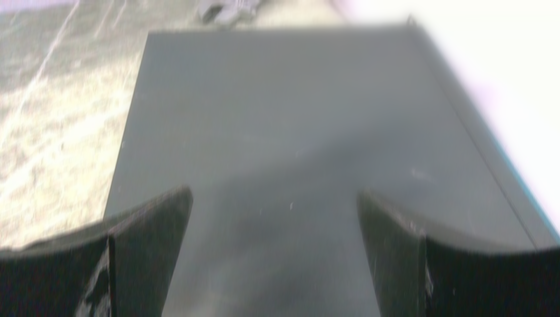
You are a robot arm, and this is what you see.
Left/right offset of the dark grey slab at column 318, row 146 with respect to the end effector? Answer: right by 3.0 cm
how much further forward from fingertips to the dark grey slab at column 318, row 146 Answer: 6.3 cm
